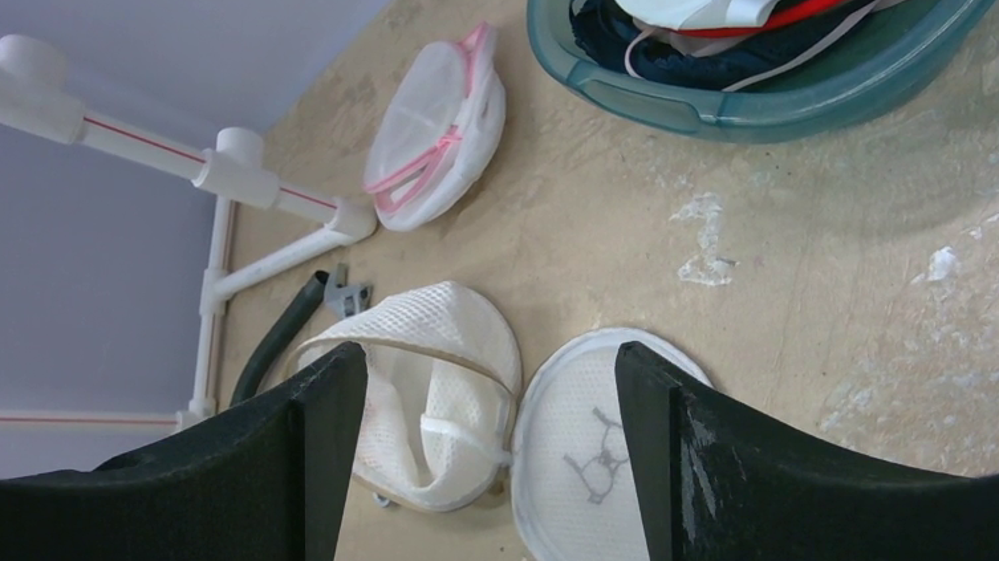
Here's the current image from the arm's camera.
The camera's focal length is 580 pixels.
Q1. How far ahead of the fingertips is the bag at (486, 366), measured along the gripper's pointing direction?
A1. 123 mm.

